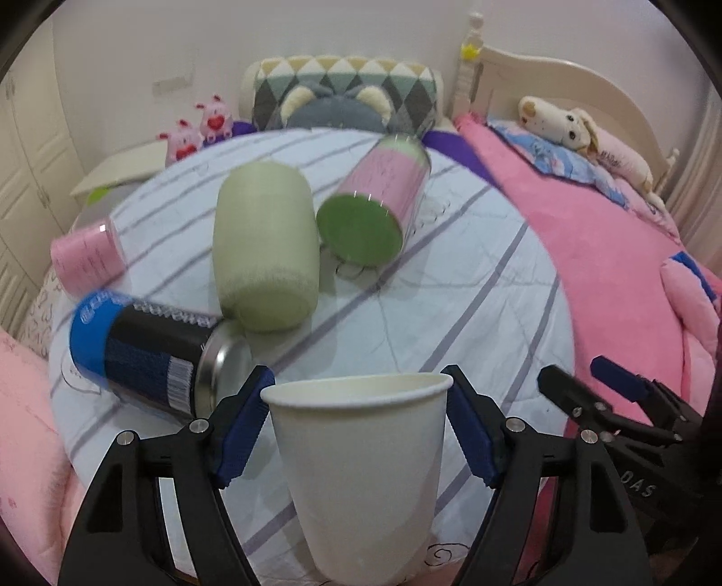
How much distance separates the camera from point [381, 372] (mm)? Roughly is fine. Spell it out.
One hundred sixty-five millimetres

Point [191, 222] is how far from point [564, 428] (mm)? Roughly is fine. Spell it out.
Three hundred seventy-seven millimetres

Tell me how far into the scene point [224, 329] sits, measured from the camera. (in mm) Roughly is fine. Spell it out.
One hundred twenty-one millimetres

